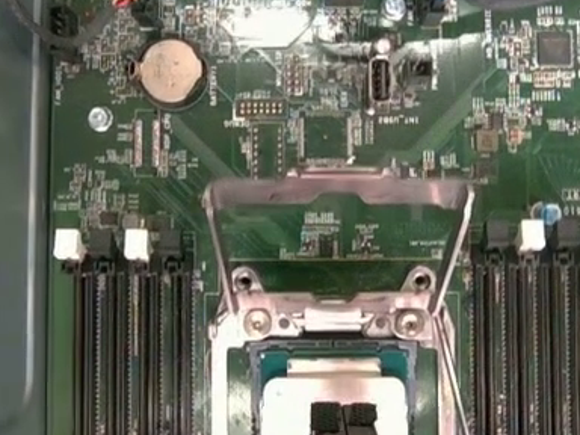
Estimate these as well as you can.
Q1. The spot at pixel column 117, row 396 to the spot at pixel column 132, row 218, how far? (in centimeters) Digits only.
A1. 5.6

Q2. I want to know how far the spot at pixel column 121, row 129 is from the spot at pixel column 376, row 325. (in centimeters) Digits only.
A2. 10.2

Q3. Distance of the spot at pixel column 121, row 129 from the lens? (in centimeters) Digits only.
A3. 19.3

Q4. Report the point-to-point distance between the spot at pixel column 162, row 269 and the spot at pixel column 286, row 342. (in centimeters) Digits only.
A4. 4.4

